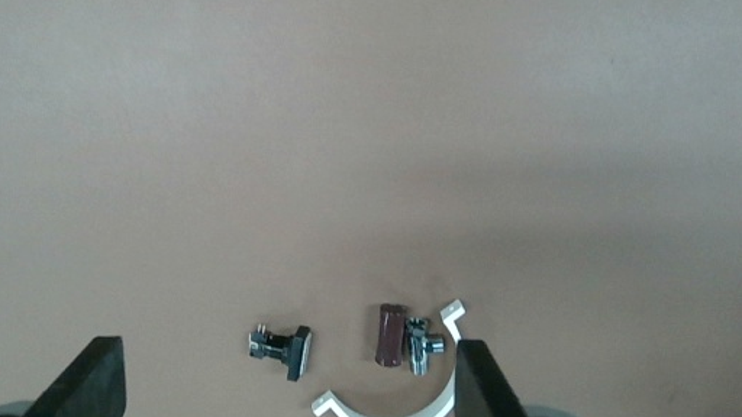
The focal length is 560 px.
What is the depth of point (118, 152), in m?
0.60
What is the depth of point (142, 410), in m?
0.63
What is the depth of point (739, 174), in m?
0.61
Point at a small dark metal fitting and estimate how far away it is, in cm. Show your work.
Pixel: (286, 348)
Opposite edges: (249, 351), (307, 353)
Size in pixels = √((307 − 249)² + (353 − 351)²) = 58 px
Actual size ≈ 6.4 cm
Depth = focal length × actual size / size in pixels = 560 × 6.4 / 58 = 61.8 cm
